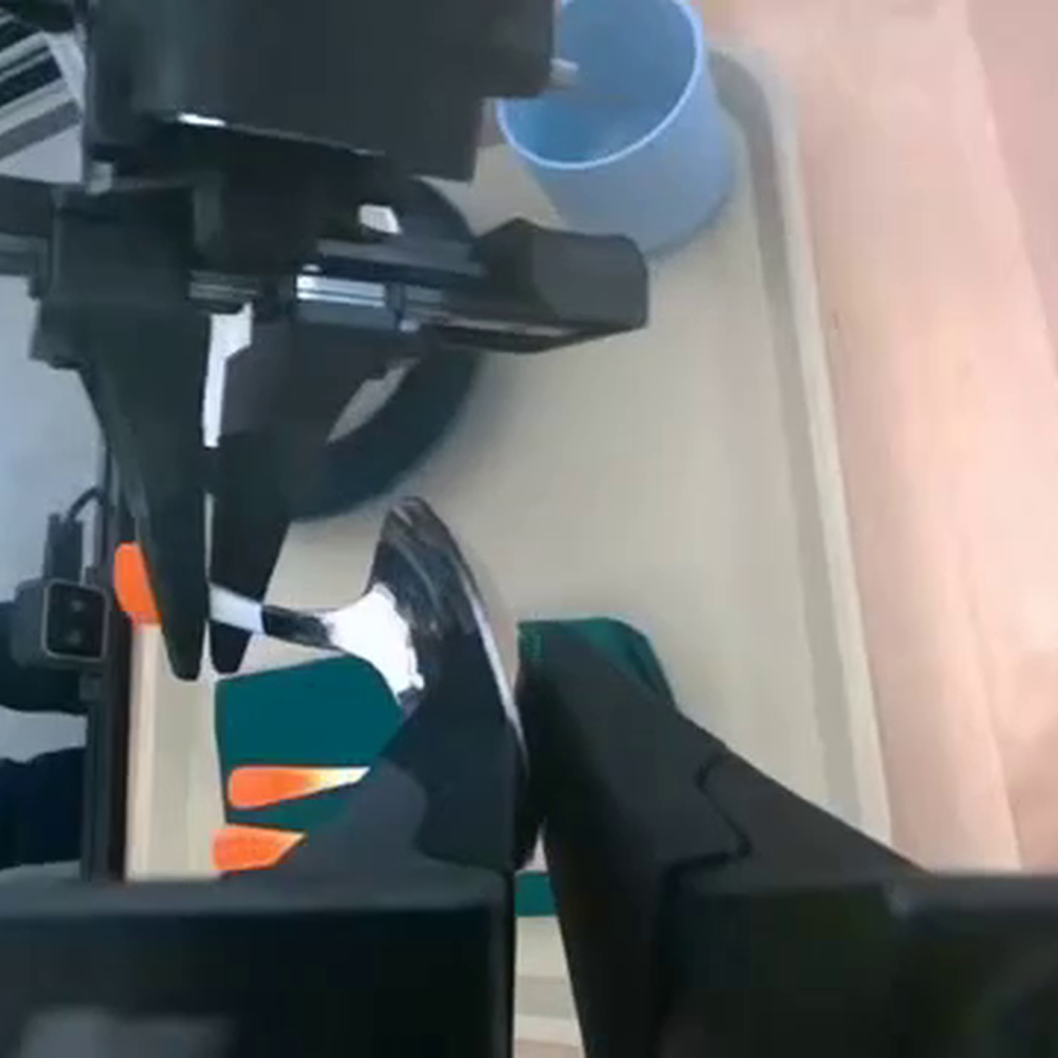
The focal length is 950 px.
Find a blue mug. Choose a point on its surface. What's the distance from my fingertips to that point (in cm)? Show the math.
Where the fingertips would meet: pixel (506, 688), depth: about 10.9 cm
Blue mug: pixel (618, 160), depth: about 37.4 cm
Forward = object depth - fingertip depth = 37.4 - 10.9 = 26.5 cm
Right of the fingertips: about 7.0 cm
Down from the fingertips: about -16.3 cm
Distance = sqrt(forward^2 + right^2 + down^2) = sqrt(26.5^2 + 7.0^2 + (-16.3)^2) = 31.9 cm
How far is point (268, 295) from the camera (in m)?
0.187
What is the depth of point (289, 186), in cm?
17.6
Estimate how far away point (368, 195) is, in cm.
18.4
